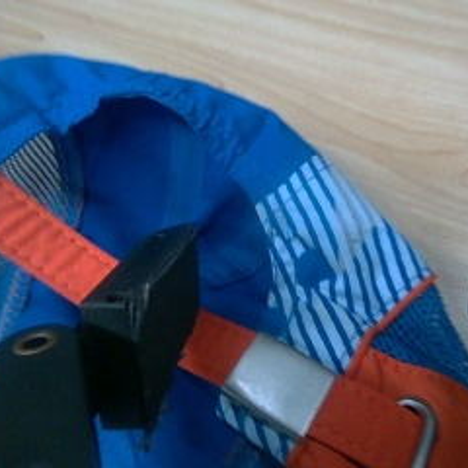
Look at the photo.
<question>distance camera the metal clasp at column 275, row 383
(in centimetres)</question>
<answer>8.9 centimetres.</answer>
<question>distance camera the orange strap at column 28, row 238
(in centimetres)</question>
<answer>9.5 centimetres.</answer>
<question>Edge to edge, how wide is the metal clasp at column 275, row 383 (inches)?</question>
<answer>0.8 inches.</answer>
